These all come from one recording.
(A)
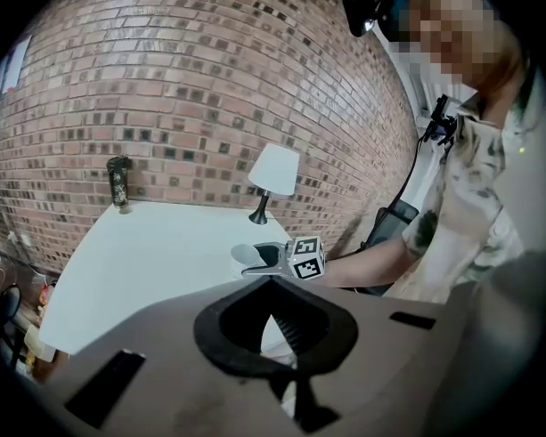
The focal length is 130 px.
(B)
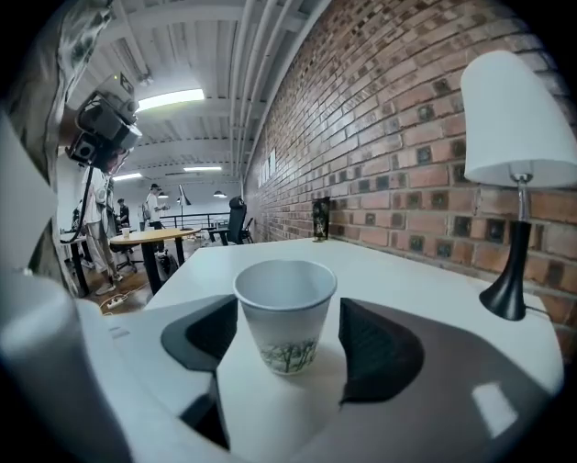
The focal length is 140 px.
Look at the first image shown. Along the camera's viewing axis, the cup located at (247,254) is 368 mm out.
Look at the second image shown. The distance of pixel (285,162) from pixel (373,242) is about 1062 mm.
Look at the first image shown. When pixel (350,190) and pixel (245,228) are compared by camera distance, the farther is pixel (350,190).
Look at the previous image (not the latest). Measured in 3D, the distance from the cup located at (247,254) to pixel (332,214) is 1061 mm.
